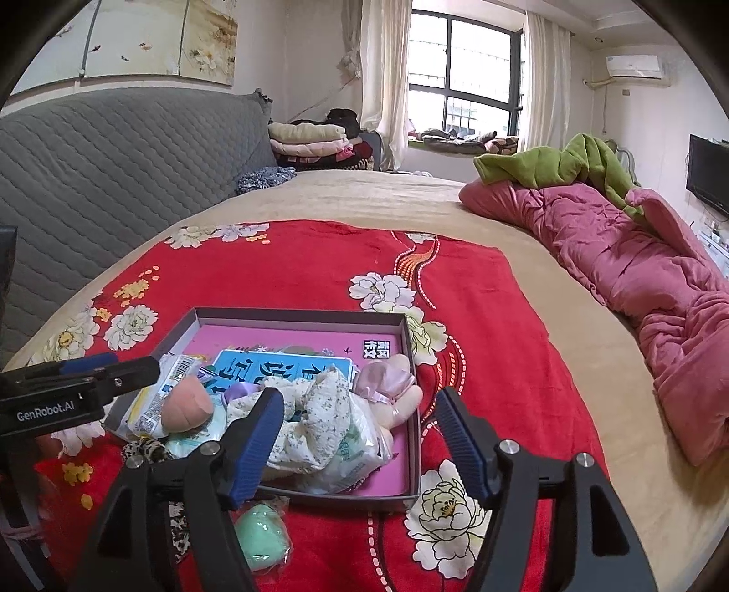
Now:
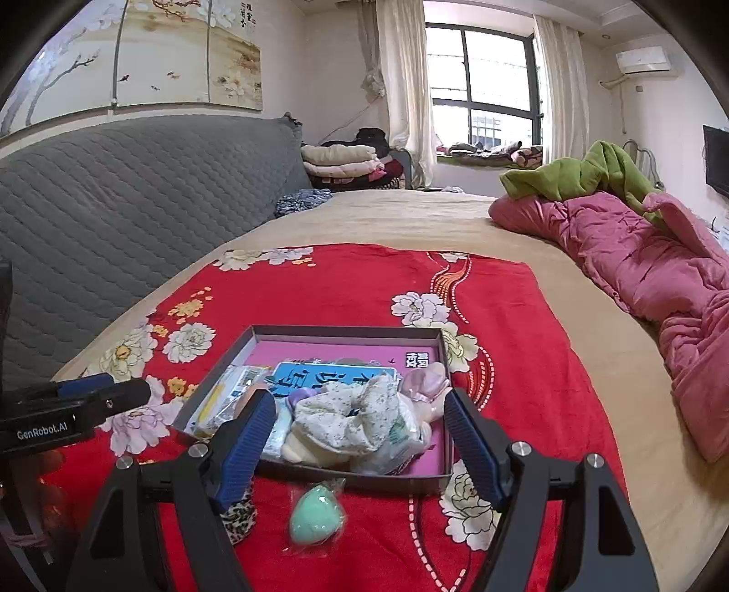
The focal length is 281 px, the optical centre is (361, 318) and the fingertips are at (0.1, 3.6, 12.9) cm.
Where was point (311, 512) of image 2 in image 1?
[250, 539]
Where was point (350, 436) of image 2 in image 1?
[289, 450]
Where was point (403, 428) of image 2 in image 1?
[357, 440]
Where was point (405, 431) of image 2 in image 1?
[360, 445]
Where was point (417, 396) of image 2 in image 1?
[375, 396]
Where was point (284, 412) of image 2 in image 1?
[219, 412]
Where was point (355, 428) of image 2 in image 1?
[296, 440]
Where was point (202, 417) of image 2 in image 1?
[133, 415]
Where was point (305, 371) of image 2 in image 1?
[248, 361]
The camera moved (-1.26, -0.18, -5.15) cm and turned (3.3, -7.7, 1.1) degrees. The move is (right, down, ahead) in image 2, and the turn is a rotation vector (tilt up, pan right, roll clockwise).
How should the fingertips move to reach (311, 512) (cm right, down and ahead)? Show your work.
Match in image 1: (250, 539)
Lens distortion: too large to triangulate
Estimated depth ≈ 17.8 cm
Right of the camera ≈ -3.9 cm
Down from the camera ≈ 15.2 cm
Offset = (right, down, depth) - fingertips = (-3.9, 15.2, 17.8) - (0.1, 3.6, 12.9) = (-4.0, 11.6, 4.9) cm
If I closed now, would that point be between the fingertips? no
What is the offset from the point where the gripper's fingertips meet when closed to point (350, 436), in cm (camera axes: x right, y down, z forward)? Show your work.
Match in image 1: (289, 450)
Lens distortion: too large to triangulate
Estimated depth ≈ 20.6 cm
Right of the camera ≈ -0.9 cm
Down from the camera ≈ 9.2 cm
Offset = (right, down, depth) - fingertips = (-0.9, 9.2, 20.6) - (0.1, 3.6, 12.9) = (-1.0, 5.6, 7.7) cm
If I closed now, would that point be between the fingertips? no
